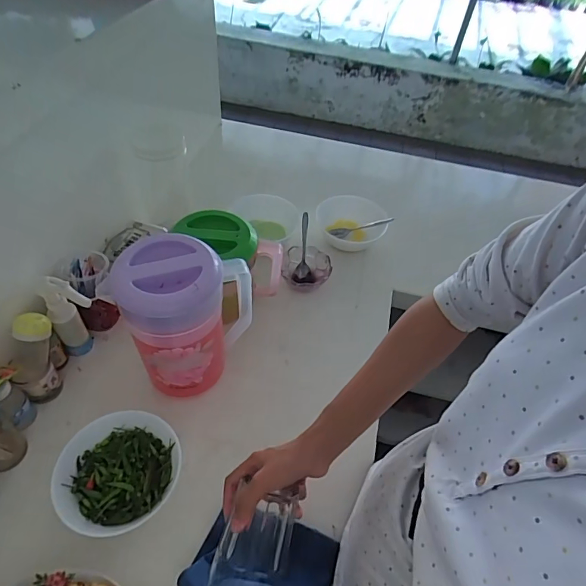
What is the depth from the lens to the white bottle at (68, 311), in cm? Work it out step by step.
Edges: (49, 276), (88, 352)
Real size across the view ≈ 12.4 cm
Size in the image = √((88 − 49)² + (352 − 276)²) = 85 px
Focal length ≈ 430 px
Depth = focal length × real size ÷ size in the image = 430 × 12.4 ÷ 85 = 62.7 cm
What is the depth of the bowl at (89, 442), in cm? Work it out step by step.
Edges: (51, 474), (179, 474)
Real size across the view ≈ 16.1 cm
Size in the image = 179 − 51 = 128 px
Depth = focal length × real size ÷ size in the image = 430 × 16.1 ÷ 128 = 54.1 cm
